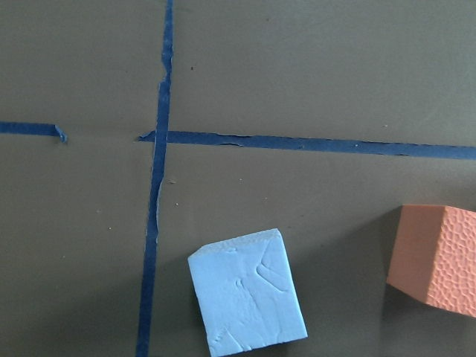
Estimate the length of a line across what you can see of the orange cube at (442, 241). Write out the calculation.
True size: about 5.7 cm
Opposite edges: (430, 304), (450, 206)
Size in the image = sqrt((450 - 430)^2 + (304 - 206)^2) = 100 px
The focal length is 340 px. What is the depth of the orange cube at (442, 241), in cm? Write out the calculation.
Depth = focal length * true size / size in the image = 340 * 5.7 / 100 = 19.4 cm
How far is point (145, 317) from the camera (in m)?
0.27
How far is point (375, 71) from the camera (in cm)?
27.0
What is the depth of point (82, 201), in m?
0.28
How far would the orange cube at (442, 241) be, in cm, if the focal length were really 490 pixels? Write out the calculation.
Depth = focal length * true size / size in the image = 490 * 5.7 / 100 = 27.9 cm
